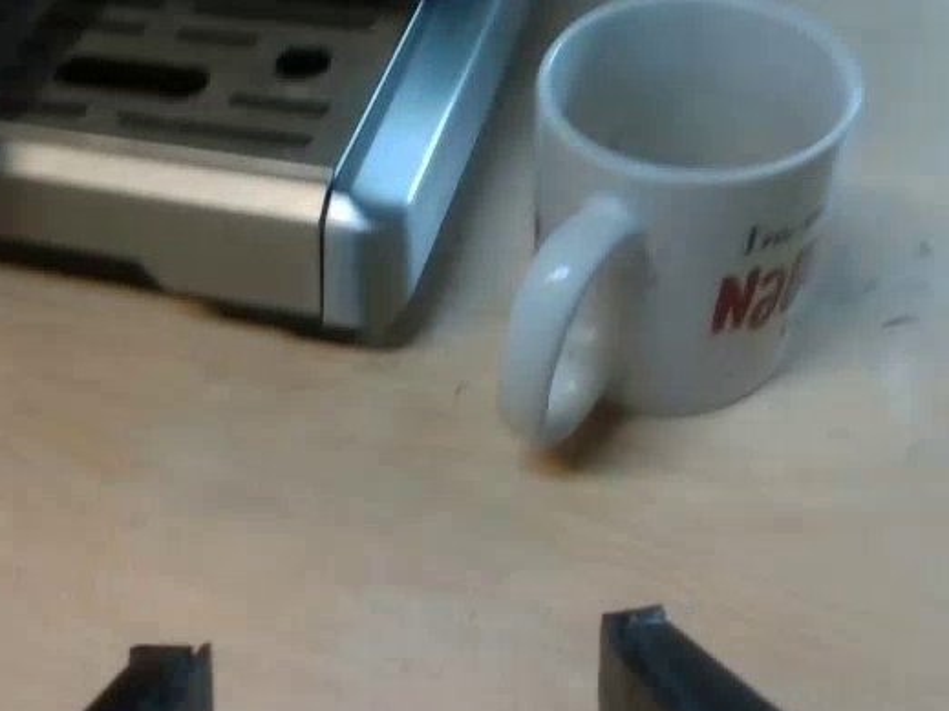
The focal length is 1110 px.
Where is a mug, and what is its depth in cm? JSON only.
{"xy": [693, 238], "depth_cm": 28.5}
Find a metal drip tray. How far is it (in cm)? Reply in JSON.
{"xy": [383, 201], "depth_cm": 33.8}
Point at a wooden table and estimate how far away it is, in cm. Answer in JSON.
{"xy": [145, 476], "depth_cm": 34.7}
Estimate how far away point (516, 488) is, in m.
0.334
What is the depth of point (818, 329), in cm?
36.3
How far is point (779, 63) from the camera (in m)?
0.316
